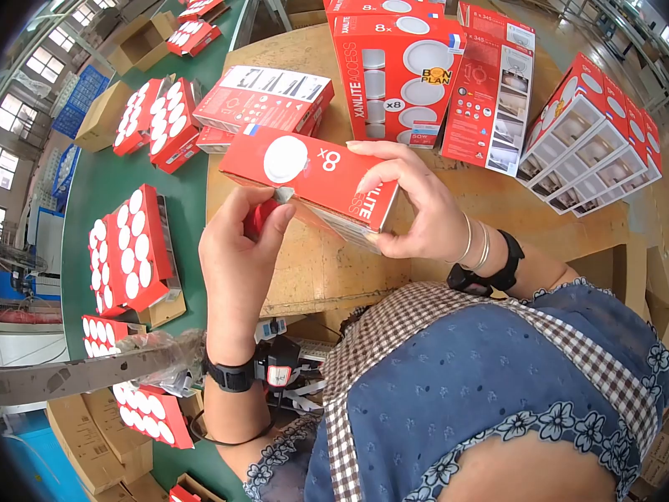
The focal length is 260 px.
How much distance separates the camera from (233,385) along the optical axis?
21.6cm

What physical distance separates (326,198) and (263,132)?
103 mm

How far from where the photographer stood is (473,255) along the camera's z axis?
238mm

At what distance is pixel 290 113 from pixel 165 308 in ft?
2.044

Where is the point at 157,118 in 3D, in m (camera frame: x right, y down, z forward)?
(-0.592, -0.434, 0.615)

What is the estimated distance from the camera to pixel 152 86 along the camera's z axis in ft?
2.269

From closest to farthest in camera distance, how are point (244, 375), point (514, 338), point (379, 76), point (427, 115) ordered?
point (514, 338) < point (244, 375) < point (379, 76) < point (427, 115)

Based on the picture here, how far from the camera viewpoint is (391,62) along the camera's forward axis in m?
0.289

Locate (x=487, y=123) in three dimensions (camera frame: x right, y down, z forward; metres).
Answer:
(0.314, -0.265, 0.413)

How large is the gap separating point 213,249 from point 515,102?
0.599 meters

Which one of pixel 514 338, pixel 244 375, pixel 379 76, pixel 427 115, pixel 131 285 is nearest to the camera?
pixel 514 338

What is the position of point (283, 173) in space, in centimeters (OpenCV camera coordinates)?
(-4.9, -7.3, 23.1)

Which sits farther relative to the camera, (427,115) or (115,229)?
(115,229)

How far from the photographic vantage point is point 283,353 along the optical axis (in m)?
0.241

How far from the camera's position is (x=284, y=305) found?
53.6 centimetres

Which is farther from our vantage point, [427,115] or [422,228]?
[427,115]

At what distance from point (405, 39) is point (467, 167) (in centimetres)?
35.0

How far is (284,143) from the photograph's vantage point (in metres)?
0.233

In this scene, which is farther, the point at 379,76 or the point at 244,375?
the point at 379,76

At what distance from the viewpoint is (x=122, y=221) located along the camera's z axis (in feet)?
1.912

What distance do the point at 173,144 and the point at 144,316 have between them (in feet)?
1.727

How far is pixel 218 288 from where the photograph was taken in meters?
0.193

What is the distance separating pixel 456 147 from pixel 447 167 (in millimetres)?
68
